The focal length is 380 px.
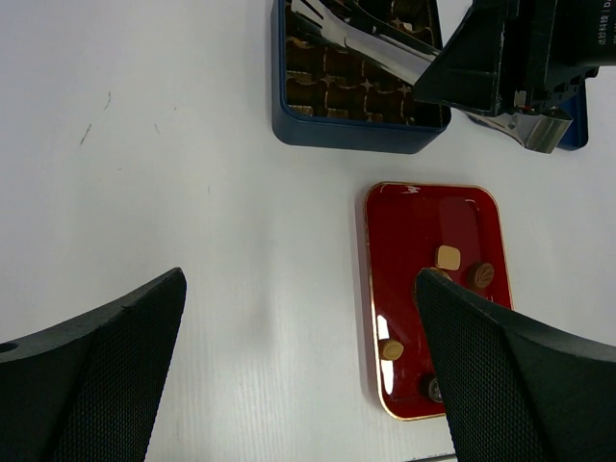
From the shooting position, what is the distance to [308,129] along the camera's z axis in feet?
1.22

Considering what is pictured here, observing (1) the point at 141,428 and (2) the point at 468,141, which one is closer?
(1) the point at 141,428

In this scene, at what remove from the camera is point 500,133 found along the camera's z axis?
48.1cm

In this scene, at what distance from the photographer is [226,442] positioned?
33.1cm

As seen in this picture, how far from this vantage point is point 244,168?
0.39 meters

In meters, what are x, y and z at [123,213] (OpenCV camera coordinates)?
(-0.173, -0.019, 0.350)

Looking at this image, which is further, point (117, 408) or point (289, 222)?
point (289, 222)

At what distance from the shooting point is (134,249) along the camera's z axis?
34.6cm

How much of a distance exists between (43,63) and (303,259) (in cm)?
31.6

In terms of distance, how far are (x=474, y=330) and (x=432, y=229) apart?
0.34 metres

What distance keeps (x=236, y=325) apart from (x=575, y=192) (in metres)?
0.46

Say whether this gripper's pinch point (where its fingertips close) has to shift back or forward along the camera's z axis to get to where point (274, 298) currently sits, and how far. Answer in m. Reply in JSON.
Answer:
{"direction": "forward", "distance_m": 0.219}

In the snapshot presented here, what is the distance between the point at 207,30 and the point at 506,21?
0.32 m

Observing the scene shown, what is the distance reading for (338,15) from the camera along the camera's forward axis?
32.0 centimetres

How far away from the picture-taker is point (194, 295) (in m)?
0.35

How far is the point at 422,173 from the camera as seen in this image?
17.31 inches

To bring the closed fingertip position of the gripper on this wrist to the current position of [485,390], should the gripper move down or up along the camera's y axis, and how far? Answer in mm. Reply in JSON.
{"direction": "down", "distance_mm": 21}

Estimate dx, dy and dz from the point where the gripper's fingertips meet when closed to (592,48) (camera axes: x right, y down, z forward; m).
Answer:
(0.143, -0.109, 0.035)

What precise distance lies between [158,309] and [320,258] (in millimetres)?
272

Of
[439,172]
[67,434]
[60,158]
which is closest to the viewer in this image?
[67,434]

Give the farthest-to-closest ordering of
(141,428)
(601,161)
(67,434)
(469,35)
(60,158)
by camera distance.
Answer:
(601,161) → (60,158) → (469,35) → (141,428) → (67,434)

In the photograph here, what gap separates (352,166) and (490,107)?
0.667 ft

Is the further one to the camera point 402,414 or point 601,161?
point 601,161

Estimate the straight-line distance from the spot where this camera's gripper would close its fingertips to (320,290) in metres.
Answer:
0.23

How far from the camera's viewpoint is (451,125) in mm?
465

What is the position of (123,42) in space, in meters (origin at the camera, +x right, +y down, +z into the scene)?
(-0.191, -0.196, 0.385)

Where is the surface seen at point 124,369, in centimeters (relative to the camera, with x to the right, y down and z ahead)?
(-4.9, 3.6, 9.9)
